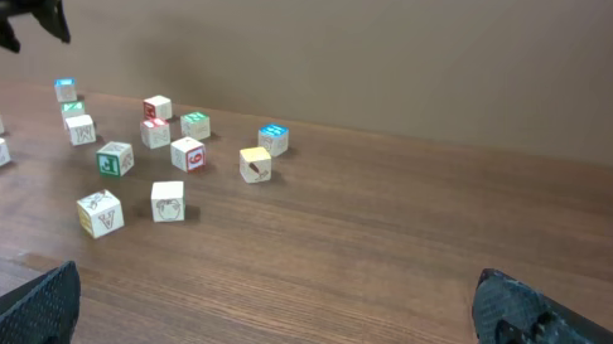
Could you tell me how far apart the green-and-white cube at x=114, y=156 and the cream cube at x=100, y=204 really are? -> Somewhere around 10.3 centimeters.
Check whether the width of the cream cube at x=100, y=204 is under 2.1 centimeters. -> No.
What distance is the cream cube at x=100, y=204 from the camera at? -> The depth is 38.2 centimeters.
